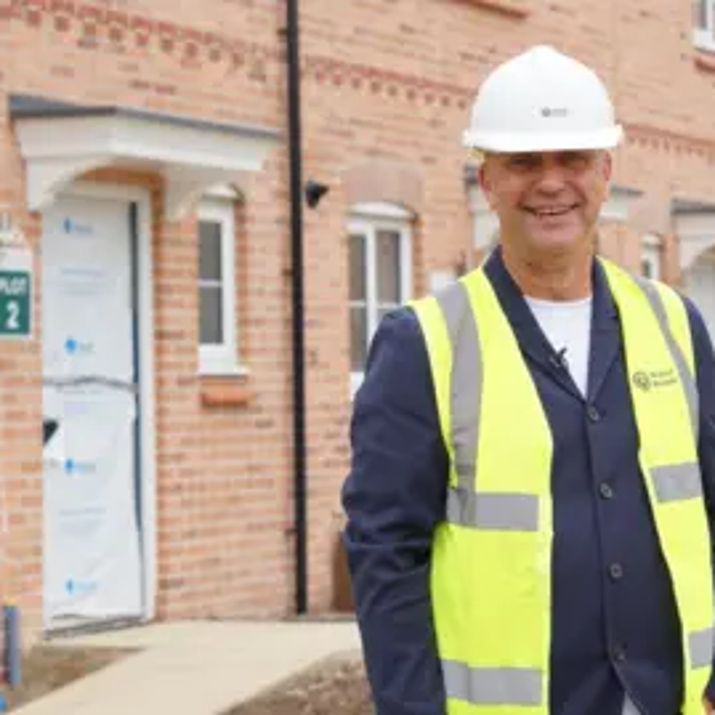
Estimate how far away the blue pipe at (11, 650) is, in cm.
1084.4
